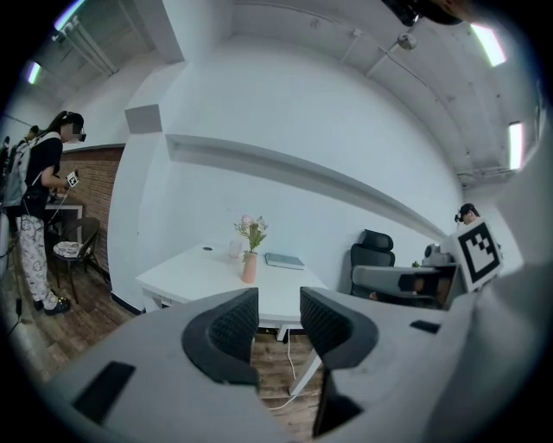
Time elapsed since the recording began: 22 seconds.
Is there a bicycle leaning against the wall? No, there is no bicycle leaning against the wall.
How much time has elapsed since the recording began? A total of 22 seconds has elapsed since the recording began.
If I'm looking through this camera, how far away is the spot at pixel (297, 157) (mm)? 809 mm from the camera.
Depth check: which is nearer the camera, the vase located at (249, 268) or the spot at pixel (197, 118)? The vase located at (249, 268), I think.
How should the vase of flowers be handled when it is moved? Grip the vase gently and keep it level.
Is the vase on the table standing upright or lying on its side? The vase is standing upright.
